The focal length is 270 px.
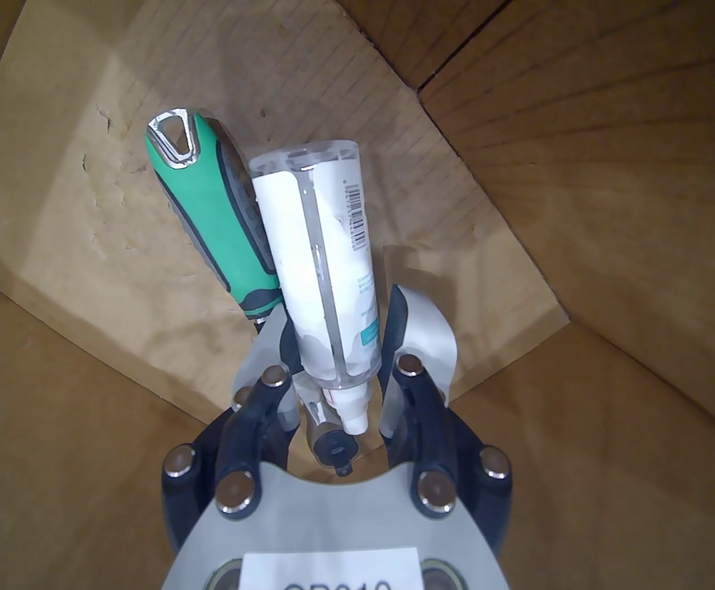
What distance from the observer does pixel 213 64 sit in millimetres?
96

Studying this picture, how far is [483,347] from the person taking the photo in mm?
165

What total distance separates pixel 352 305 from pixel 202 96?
101 millimetres

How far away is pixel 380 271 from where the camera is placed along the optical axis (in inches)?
5.52

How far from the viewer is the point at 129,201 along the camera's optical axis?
0.385 ft

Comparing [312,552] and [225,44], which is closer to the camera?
[312,552]

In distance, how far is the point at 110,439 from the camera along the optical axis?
14.2cm

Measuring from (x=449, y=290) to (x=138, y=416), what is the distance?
7.72 inches

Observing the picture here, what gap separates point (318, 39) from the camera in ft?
0.307

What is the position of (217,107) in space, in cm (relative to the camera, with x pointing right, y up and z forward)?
(-5.2, 7.4, 10.2)

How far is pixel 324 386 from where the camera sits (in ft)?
0.374

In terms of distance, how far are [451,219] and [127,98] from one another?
14.7cm

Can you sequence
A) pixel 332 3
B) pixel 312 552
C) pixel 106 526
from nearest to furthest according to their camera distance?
pixel 312 552 < pixel 332 3 < pixel 106 526

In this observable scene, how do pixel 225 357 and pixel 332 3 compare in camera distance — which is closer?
pixel 332 3

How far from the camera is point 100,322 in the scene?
145 mm

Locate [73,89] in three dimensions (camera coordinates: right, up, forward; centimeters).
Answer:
(-11.2, 8.4, 9.6)

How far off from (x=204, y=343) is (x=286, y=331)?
2.91 inches

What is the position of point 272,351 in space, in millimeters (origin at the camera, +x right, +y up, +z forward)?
(-28, -21, 98)

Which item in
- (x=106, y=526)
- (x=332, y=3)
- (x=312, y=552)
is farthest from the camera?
(x=106, y=526)

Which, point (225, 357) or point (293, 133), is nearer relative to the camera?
point (293, 133)

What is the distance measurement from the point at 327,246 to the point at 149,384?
15.4cm

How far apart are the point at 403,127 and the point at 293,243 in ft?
0.223

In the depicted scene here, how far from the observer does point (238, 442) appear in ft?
0.222
